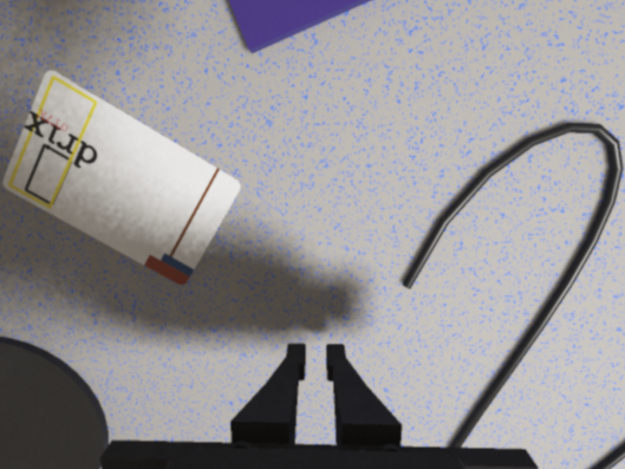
depth from camera for the spot at pixel 449,122
Answer in inches. Just the number.

5.3

Work out how far the card seen at 118,180 is from the camera's viewpoint. Answer in inches. Just the number.

5.6

Which sits further from the lens, the spot at pixel 129,15 or the coaster seen at 12,422?

coaster seen at 12,422

